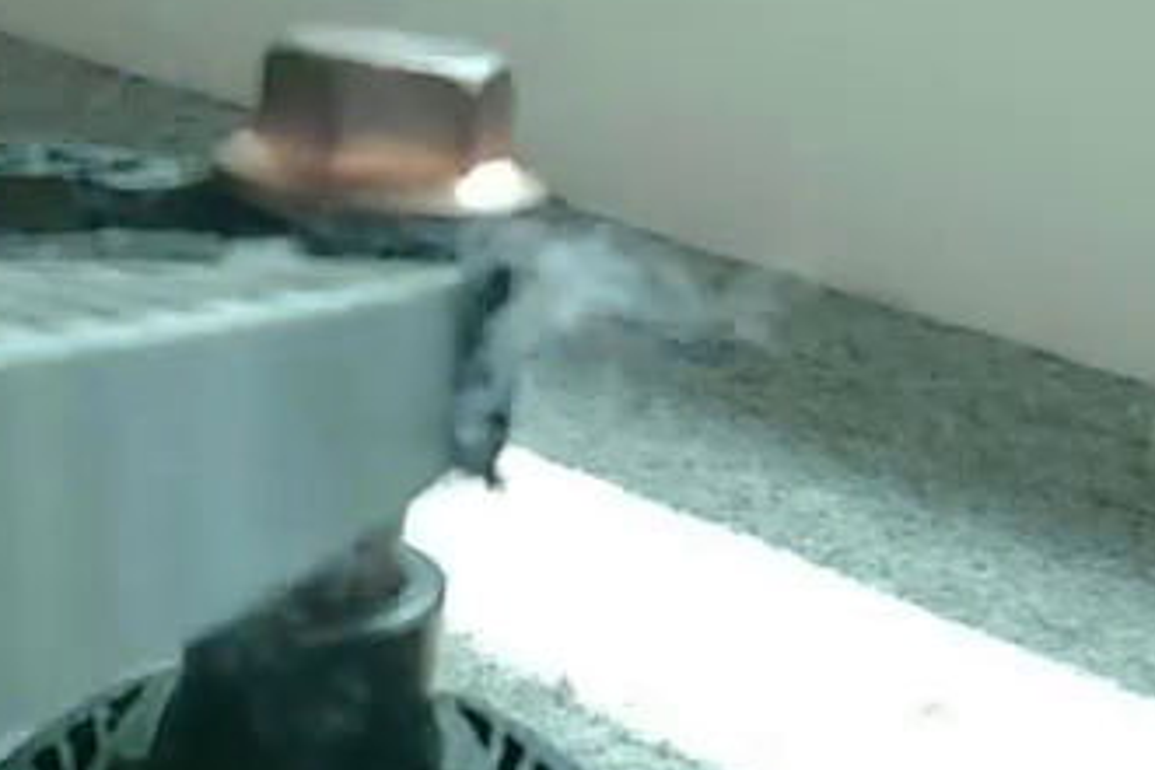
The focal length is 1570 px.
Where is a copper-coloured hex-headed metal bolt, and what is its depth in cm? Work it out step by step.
Location: (379, 124)
Endpoints: (379, 210), (389, 32)
Size in pixels = √((389 − 379)² + (210 − 32)²) = 178 px
Real size ≈ 1.2 cm
Depth = focal length × real size ÷ size in pixels = 1570 × 1.2 ÷ 178 = 10.6 cm
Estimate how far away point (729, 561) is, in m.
0.36
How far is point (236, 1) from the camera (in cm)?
59.5
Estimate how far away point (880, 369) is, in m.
0.45
